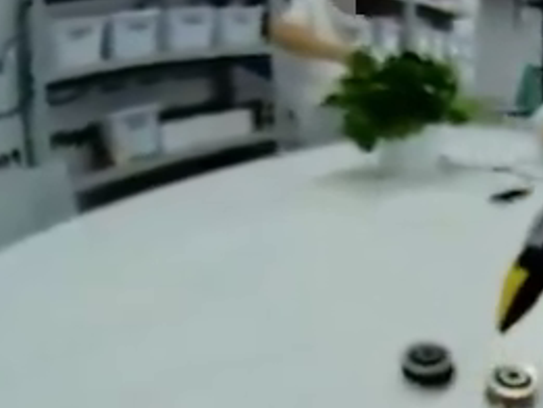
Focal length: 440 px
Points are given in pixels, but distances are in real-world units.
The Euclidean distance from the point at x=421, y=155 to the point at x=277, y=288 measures 24 inches.
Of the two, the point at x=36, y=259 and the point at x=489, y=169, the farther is the point at x=489, y=169.
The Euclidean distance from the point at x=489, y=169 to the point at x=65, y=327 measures 39 inches.
